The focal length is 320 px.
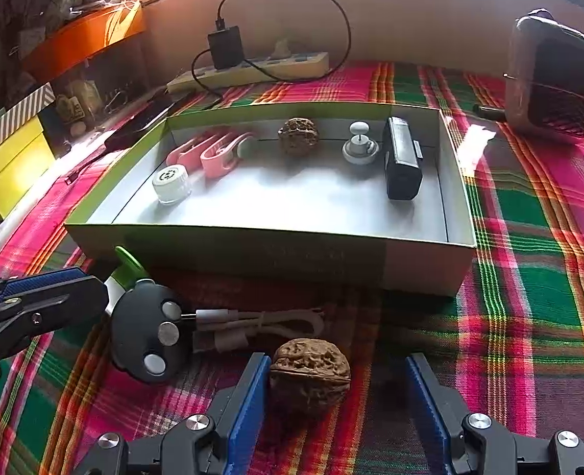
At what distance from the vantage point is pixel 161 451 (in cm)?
6.1

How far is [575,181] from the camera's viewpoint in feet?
0.618

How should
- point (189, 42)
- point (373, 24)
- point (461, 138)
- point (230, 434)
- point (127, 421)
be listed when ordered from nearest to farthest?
point (230, 434) → point (127, 421) → point (461, 138) → point (373, 24) → point (189, 42)

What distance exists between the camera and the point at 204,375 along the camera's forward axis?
4.98 inches

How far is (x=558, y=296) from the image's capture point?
0.120 m

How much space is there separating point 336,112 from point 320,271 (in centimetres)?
14.5

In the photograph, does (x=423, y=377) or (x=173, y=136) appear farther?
(x=173, y=136)

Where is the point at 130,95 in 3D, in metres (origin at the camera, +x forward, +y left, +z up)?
(0.532, 0.333, 0.296)

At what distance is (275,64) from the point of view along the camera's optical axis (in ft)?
1.329

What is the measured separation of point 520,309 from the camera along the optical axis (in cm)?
11.9

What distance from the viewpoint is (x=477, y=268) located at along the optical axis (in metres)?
0.142

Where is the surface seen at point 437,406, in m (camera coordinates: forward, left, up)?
(0.071, -0.040, -0.046)

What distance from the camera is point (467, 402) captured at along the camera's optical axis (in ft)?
0.320

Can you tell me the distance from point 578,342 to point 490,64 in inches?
19.20

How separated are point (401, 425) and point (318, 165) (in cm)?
17.7

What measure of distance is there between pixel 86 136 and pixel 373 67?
488 millimetres

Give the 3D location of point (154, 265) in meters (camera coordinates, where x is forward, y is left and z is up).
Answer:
(0.176, 0.083, -0.015)

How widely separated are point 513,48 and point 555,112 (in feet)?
0.244

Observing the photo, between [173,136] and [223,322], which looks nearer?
[223,322]

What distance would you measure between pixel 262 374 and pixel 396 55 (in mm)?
528

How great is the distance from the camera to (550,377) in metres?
0.093

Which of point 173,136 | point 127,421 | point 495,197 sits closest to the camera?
point 127,421

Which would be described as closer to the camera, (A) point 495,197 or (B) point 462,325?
(B) point 462,325
